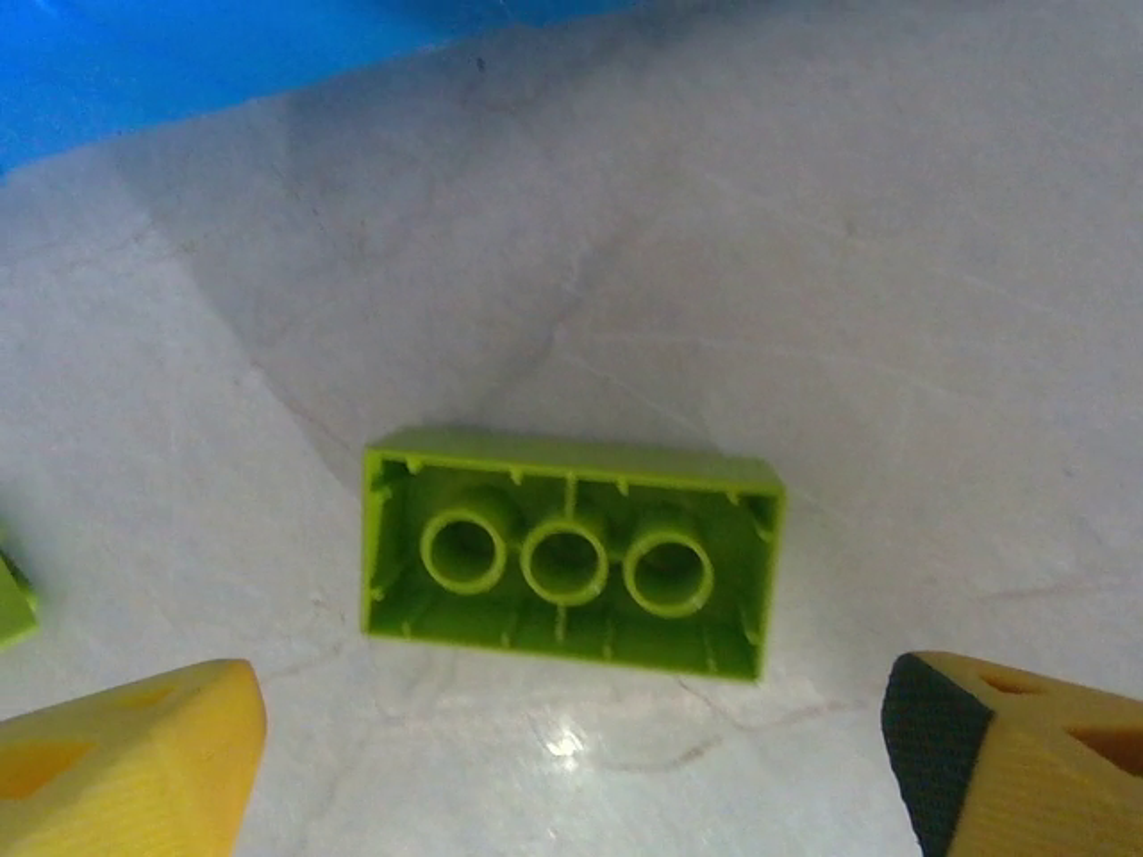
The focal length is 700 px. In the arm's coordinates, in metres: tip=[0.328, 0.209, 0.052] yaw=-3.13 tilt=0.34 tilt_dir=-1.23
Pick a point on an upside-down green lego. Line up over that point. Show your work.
Upside-down green lego: at (572, 556)
Where the gripper would land: (586, 637)
Gap right in the image ≈ -0.003 m
Gap up in the image ≈ 0.011 m
Image right, in the arm's axes = (cos(yaw), sin(yaw)) = (cos(-3.13), sin(-3.13)) = (-1.000, -0.012)
Image up, in the arm's axes = (-sin(yaw), cos(yaw)) = (0.012, -1.000)
Move = gap right × image right + gap up × image up = -0.003 × (-1.000, -0.012) + 0.011 × (0.012, -1.000) = (0.003, -0.011) m
Goal = tip + move = (0.328, 0.209) + (0.003, -0.011) = (0.331, 0.198) m
Distance to move = √(0.003² + (-0.011)²) = 0.011 m
Already lined up (within 0.02 m)? 0.011 < 0.02, so yes
